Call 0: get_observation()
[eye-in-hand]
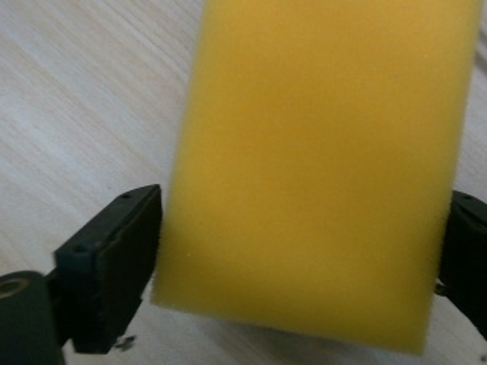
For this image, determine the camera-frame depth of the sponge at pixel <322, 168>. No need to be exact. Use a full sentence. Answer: The distance from the camera to the sponge at pixel <322, 168> is 3 in.
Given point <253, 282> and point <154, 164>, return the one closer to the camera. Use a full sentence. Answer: Between point <253, 282> and point <154, 164>, the lens is nearest to point <253, 282>.
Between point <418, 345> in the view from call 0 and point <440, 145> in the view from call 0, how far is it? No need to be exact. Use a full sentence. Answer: A string stretched from point <440, 145> in the view from call 0 to point <418, 345> in the view from call 0 would measure 2 in.
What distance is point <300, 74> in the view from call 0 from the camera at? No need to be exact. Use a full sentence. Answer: Seen from the camera, point <300, 74> in the view from call 0 lies at a depth of 3 in.
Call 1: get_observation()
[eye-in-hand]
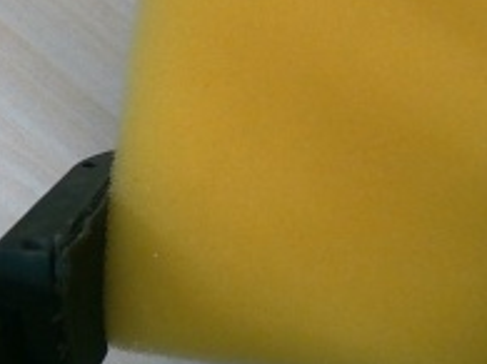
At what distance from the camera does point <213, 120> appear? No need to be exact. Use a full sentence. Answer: In this image, the depth of point <213, 120> is roughly 3 in.
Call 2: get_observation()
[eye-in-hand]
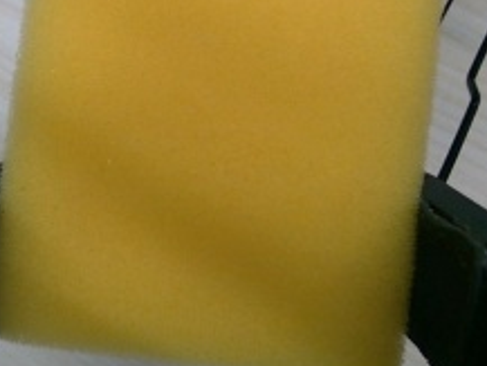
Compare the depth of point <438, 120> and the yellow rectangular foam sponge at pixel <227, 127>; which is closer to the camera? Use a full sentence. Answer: Of point <438, 120> and the yellow rectangular foam sponge at pixel <227, 127>, nearest the camera position is the yellow rectangular foam sponge at pixel <227, 127>.
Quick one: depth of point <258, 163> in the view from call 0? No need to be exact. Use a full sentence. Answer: The z-distance from the camera to point <258, 163> in the view from call 0 is 3 in.
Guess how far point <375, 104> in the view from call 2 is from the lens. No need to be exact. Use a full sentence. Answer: From where the picture was taken, point <375, 104> in the view from call 2 is about 3 in away.
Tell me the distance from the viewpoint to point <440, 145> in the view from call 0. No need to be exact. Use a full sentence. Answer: Looking through the camera, point <440, 145> in the view from call 0 is about 3 in away.
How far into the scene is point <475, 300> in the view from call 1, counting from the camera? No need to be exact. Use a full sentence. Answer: The z-distance from the camera to point <475, 300> in the view from call 1 is 3 in.
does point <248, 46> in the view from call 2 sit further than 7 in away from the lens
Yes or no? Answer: no
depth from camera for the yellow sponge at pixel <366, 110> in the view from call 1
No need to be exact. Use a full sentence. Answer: The yellow sponge at pixel <366, 110> in the view from call 1 sits 3 in from the camera.
